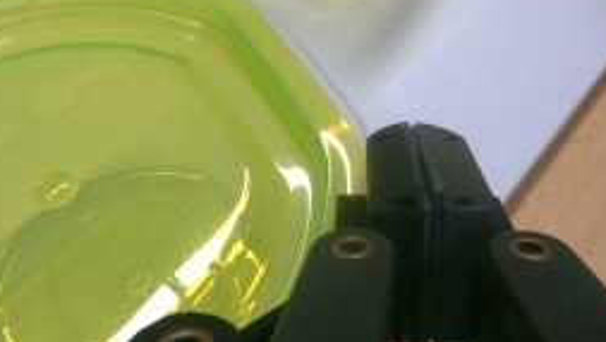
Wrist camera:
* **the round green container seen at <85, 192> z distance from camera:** 0.16 m
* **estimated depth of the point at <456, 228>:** 0.08 m
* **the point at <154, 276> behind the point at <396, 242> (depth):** 0.06 m
